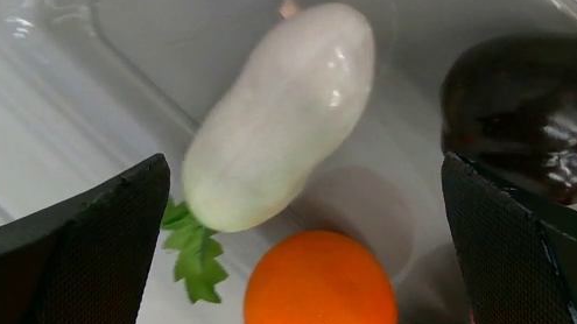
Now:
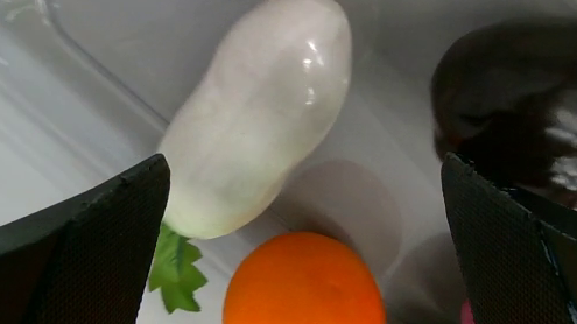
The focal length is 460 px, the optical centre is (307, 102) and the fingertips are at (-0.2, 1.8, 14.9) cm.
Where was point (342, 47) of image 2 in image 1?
[365, 55]
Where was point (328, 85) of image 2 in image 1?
[351, 89]
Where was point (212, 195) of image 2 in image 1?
[240, 189]
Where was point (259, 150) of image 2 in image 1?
[285, 148]
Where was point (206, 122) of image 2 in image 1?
[238, 121]
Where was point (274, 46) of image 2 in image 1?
[304, 51]
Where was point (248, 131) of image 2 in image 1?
[277, 130]
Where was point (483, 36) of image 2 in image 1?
[491, 46]
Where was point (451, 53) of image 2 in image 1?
[461, 60]
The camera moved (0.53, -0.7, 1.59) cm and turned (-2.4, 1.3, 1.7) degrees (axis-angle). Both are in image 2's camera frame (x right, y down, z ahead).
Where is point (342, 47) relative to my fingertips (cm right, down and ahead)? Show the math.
In image 1: (365, 55)
Lens distortion: small
Corrected for the turn = (365, 55) rotated by (2.4, -1.3, -1.7) degrees = (353, 34)
Disparity in y = 34 - 47 = -13 px
Pixels from centre = 34 - 102 = -68 px
Depth = (focal length * move down - pixels from centre * move ahead) / disparity = (460 * (-0.7) - (-68) * 1.59) / (-13) = (-322 - (-108.12)) / (-13) = -213.88 / (-13) = 16.5 cm
Right of the camera = (x - centre x) * depth / focal length = (342 - 307) * 16.5 / 460 = 1.3 cm
Down from the camera = (y - centre y) * depth / focal length = (47 - 102) * 16.5 / 460 = -2.0 cm
From the fingertips = (right, down, depth) - fingertips = (1.3, -2.0, 16.5) - (-0.2, 1.8, 14.9) = (1.5, -3.8, 1.6) cm
Is that point where the fingertips would close? no
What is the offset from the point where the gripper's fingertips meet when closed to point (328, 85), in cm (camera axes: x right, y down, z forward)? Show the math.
In image 1: (351, 89)
Lens distortion: small
Corrected for the turn = (351, 89) rotated by (2.4, -1.3, -1.7) degrees = (340, 69)
Disparity in y = 69 - 85 = -16 px
Pixels from centre = 69 - 102 = -33 px
Depth = (focal length * move down - pixels from centre * move ahead) / disparity = (460 * (-0.7) - (-33) * 1.59) / (-16) = (-322 - (-52.47)) / (-16) = -269.53 / (-16) = 16.8 cm
Right of the camera = (x - centre x) * depth / focal length = (328 - 307) * 16.8 / 460 = 0.8 cm
Down from the camera = (y - centre y) * depth / focal length = (85 - 102) * 16.8 / 460 = -0.6 cm
From the fingertips = (right, down, depth) - fingertips = (0.8, -0.6, 16.8) - (-0.2, 1.8, 14.9) = (1.0, -2.4, 1.9) cm
Is that point where the fingertips would close? no
